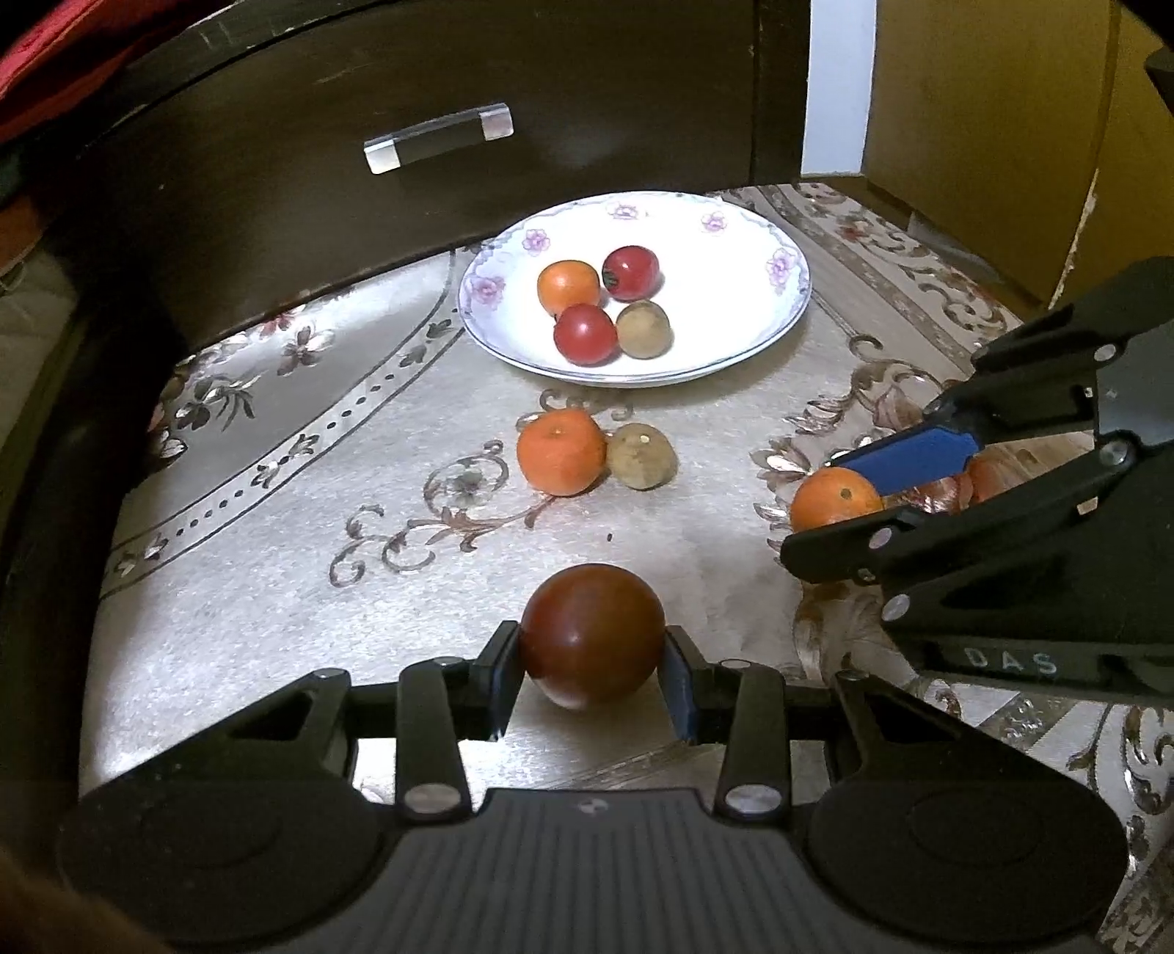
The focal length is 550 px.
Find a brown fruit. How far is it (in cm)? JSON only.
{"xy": [640, 456], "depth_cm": 20.3}
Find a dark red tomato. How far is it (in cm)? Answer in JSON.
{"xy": [592, 632], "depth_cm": 13.2}
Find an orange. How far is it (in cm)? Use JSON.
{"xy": [836, 498], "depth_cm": 15.5}
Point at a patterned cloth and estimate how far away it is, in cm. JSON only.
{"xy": [294, 557], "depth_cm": 21.5}
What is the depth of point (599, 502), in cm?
21.7
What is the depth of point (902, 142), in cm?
63.3
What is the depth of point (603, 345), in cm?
24.1
